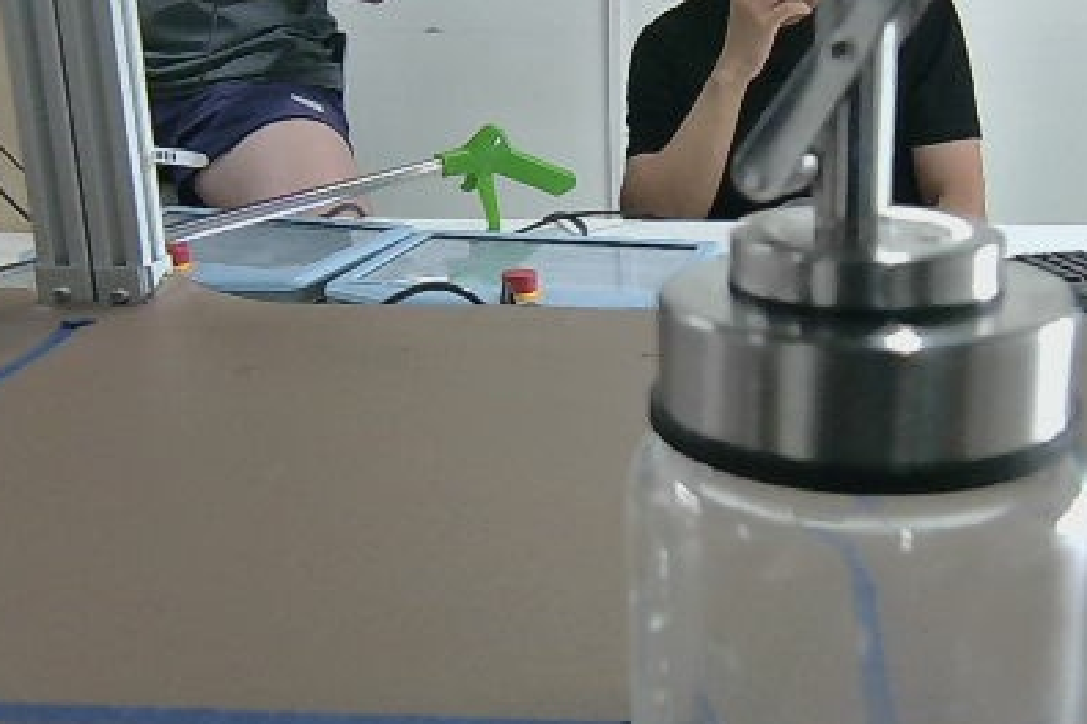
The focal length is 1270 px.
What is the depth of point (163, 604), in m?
0.409
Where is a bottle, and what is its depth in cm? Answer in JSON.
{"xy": [863, 486], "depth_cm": 13.3}
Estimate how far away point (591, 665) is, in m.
0.377
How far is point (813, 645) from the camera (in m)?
0.139
